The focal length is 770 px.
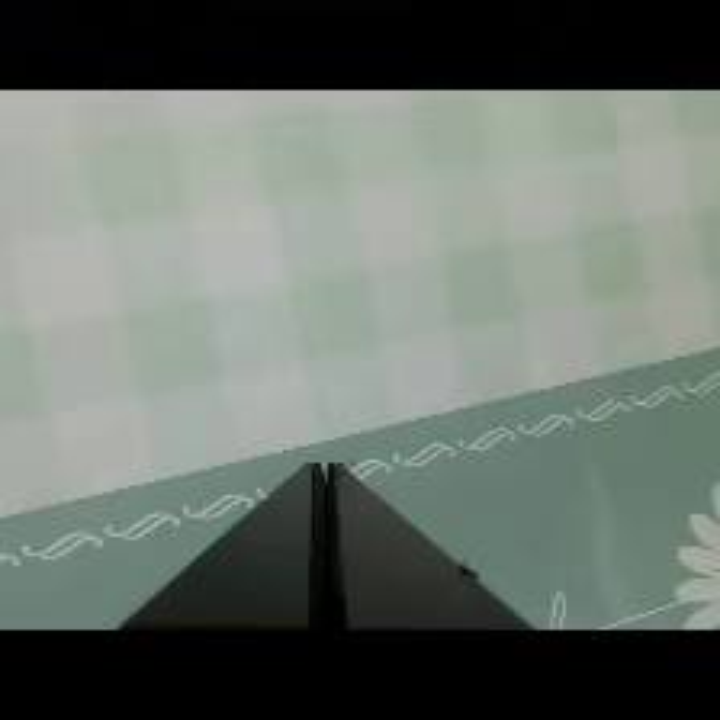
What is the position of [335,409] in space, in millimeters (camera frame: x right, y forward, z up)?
(0, 372, -18)

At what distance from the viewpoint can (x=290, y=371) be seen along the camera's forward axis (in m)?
0.366

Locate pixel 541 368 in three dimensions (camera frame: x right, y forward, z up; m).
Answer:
(0.108, 0.403, 0.002)

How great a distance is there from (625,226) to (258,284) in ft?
0.670

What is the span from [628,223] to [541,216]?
0.175ft

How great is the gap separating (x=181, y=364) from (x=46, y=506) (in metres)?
0.085

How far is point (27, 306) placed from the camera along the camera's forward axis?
0.333 metres

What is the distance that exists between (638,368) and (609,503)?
7.5 cm

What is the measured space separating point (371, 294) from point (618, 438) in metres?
0.159

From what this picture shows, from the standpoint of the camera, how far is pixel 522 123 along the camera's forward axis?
15.74 inches

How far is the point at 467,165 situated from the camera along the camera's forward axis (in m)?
0.391

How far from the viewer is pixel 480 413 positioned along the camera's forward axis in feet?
1.290

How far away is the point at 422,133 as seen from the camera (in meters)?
0.384

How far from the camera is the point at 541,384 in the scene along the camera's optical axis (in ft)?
1.322

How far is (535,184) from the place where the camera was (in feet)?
1.320

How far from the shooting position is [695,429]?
1.412ft

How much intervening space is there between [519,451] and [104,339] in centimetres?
21.3

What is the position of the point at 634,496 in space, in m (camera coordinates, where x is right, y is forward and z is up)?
(0.162, 0.419, -0.067)
